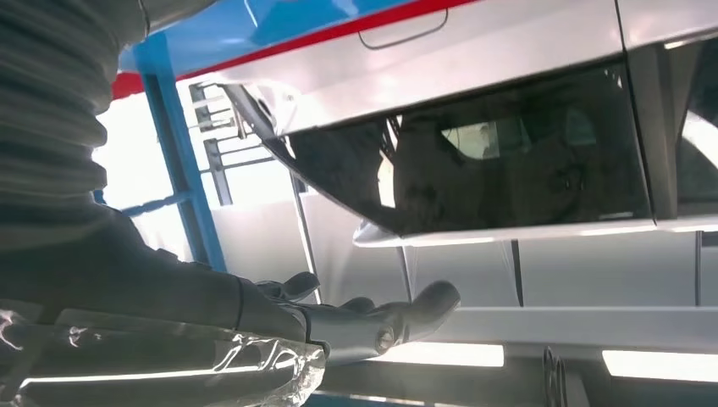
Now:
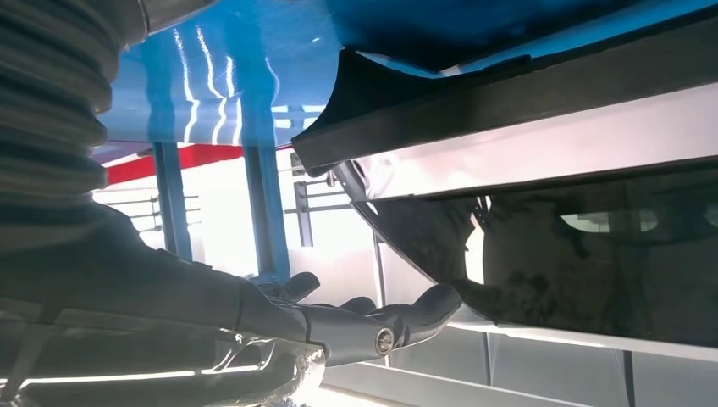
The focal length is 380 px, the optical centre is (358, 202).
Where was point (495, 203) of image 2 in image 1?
[389, 126]
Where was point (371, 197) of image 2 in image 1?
[279, 134]
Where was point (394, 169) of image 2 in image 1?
[296, 103]
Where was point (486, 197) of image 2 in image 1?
[380, 122]
